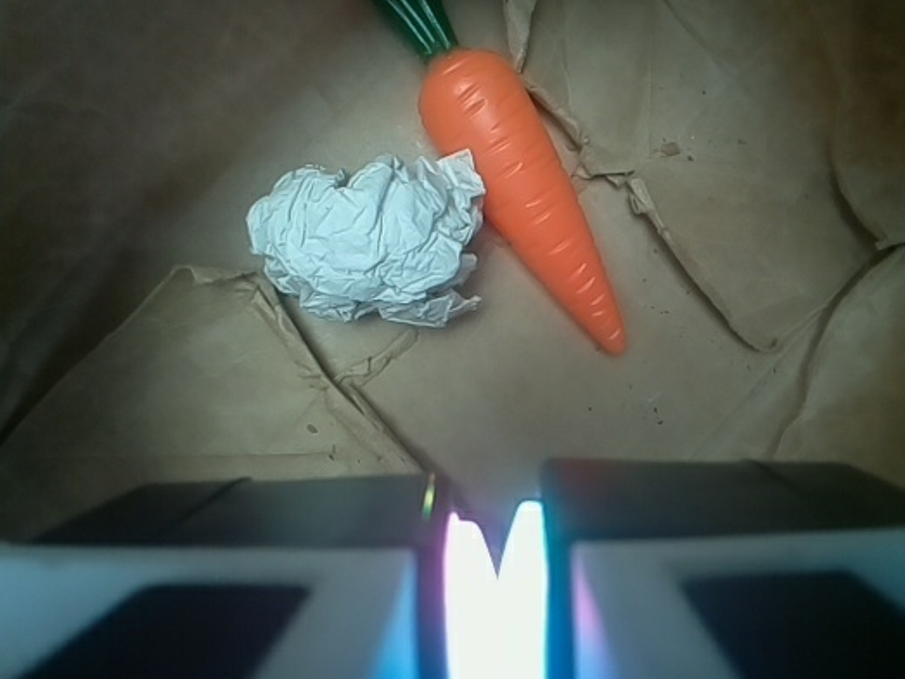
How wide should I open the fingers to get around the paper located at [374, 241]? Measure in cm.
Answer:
3.3
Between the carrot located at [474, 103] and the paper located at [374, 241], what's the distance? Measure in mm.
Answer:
50
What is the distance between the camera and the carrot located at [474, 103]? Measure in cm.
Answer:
14.8
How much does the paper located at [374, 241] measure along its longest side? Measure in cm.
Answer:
5.0
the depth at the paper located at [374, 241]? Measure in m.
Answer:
0.125
